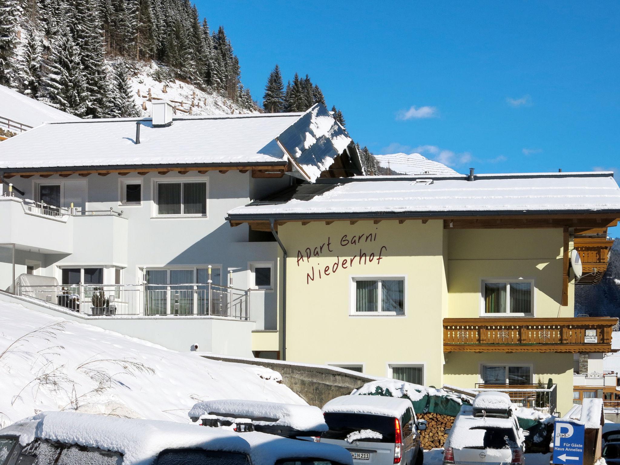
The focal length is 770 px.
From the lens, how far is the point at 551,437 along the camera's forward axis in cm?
1944

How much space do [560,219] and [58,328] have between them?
1427 cm

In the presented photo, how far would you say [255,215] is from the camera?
2256 centimetres

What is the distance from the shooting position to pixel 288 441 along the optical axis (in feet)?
19.2

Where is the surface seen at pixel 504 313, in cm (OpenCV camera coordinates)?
(600, 250, 2372)

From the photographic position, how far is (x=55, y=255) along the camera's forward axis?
25250 millimetres

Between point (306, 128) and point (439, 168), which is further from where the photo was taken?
point (439, 168)

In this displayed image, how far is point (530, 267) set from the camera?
76.9 ft

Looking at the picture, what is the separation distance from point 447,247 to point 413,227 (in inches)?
73.2

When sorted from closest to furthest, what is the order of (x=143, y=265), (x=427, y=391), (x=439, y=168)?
(x=427, y=391), (x=143, y=265), (x=439, y=168)

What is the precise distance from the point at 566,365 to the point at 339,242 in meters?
7.65

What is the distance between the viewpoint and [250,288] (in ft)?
79.7

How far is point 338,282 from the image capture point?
22938 millimetres

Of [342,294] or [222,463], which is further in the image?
[342,294]

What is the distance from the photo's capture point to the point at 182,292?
23.2 meters

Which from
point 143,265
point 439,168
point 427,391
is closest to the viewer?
point 427,391

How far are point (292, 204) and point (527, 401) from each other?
8.92 meters

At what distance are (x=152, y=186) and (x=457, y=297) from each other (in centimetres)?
1064

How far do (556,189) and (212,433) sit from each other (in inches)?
802

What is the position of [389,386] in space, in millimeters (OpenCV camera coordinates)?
(1968, 3813, 19031)

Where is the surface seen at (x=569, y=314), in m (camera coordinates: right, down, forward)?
(7.81, 2.47, 23.09)

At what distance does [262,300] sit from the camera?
2412cm
